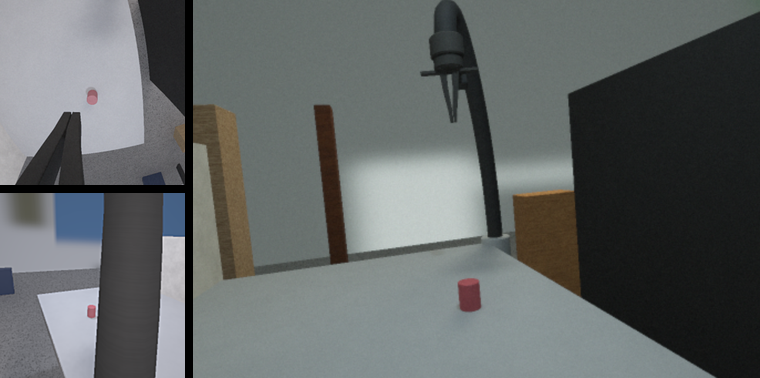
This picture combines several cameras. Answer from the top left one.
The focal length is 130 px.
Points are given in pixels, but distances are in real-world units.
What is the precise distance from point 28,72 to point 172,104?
1.577 meters

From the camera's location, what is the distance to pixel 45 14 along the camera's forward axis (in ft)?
1.136

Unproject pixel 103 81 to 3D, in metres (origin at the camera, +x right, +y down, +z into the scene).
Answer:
(0.038, -0.041, 0.443)

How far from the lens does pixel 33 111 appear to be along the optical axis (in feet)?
1.681

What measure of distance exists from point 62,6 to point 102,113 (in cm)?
42.3

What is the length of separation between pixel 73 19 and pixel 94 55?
13.9 centimetres

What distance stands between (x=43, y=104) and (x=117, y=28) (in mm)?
400

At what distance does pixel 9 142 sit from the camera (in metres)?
0.588

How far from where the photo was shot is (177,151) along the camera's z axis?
180.5 centimetres

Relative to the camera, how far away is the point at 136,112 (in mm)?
496

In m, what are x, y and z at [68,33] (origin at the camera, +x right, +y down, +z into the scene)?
(-0.080, -0.189, 0.376)

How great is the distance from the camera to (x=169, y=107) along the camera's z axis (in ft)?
4.569

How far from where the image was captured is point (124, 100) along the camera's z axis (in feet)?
1.551

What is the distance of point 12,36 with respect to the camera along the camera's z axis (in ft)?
1.233

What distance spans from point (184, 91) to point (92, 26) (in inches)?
24.99

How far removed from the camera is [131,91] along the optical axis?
1.495 ft

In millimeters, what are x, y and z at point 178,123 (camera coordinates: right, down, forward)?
(1250, 458, 1508)
